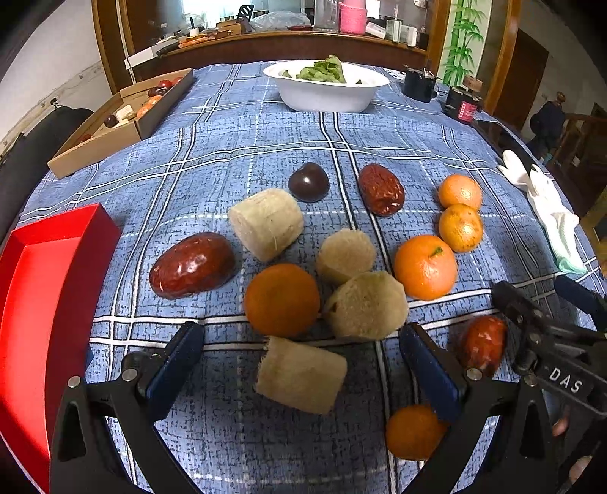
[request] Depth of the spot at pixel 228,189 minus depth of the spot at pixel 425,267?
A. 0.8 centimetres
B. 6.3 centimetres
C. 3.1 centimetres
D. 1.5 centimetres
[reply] B
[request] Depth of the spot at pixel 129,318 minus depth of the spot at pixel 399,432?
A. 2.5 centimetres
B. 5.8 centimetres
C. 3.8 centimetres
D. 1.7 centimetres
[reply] C
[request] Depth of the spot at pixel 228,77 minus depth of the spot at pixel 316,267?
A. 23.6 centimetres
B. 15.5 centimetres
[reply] A
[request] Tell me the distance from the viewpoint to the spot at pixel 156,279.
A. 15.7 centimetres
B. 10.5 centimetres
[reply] B
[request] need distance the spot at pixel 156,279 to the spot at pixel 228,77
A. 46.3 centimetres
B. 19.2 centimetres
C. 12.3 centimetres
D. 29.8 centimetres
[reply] A
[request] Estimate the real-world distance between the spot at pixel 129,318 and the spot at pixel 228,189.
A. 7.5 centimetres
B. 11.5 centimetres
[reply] B
